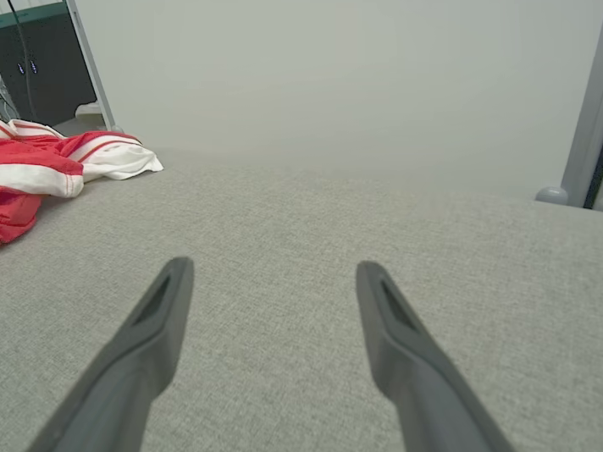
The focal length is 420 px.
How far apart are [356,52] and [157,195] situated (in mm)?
400

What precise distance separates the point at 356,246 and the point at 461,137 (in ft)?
1.326

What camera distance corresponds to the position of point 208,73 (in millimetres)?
804

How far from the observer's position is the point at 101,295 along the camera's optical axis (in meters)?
0.261

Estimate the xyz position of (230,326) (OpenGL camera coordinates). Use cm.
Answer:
(-4.0, -5.6, -22.6)

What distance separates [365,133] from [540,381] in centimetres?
55.4

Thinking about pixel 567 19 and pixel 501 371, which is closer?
pixel 501 371

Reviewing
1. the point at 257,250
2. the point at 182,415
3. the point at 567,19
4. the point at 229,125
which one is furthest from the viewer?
the point at 229,125

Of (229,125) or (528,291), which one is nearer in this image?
(528,291)

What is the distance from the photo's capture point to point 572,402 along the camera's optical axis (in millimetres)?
173

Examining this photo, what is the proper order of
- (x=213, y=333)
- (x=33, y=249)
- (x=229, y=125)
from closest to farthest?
1. (x=213, y=333)
2. (x=33, y=249)
3. (x=229, y=125)

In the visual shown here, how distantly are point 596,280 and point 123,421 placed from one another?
265 mm

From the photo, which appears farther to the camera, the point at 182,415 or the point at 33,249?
the point at 33,249

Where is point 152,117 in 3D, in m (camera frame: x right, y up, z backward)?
(-0.349, 0.254, -0.959)

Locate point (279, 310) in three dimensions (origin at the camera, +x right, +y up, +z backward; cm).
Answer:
(-1.3, -4.8, -23.5)

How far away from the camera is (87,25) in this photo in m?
0.921

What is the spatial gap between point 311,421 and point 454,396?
121 millimetres

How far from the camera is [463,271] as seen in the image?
9.99 inches

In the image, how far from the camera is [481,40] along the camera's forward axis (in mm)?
541

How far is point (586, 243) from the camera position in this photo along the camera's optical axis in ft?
0.912

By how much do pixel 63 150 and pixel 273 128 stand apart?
0.421 meters

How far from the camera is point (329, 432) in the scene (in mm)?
169

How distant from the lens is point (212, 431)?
175 mm
